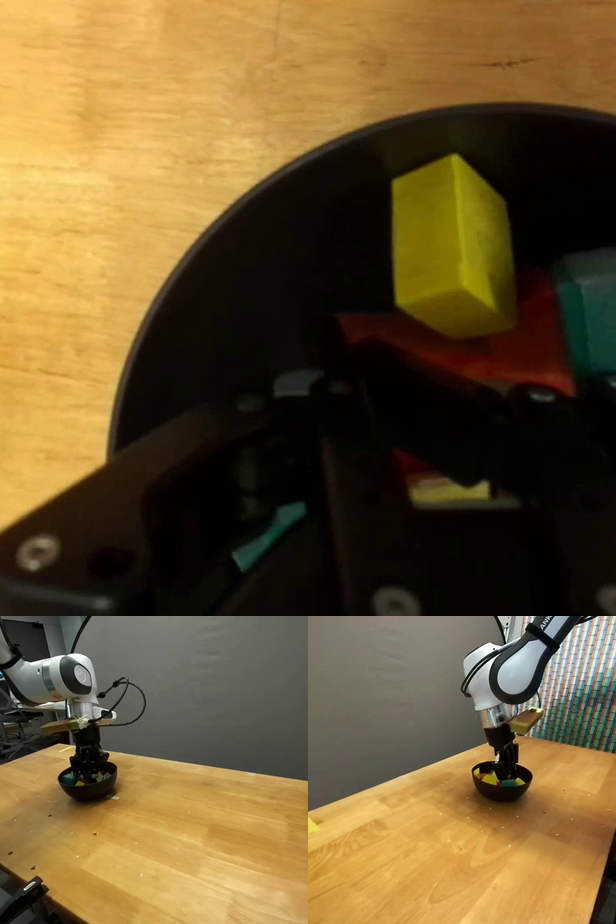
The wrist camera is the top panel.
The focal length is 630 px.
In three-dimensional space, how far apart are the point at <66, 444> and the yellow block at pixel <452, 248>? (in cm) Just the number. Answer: 15.1
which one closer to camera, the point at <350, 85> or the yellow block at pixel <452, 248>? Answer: yellow block at pixel <452, 248>
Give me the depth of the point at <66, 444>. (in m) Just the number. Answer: 0.215
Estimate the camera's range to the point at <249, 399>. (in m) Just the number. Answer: 0.121
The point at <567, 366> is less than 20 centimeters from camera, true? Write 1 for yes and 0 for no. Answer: 1
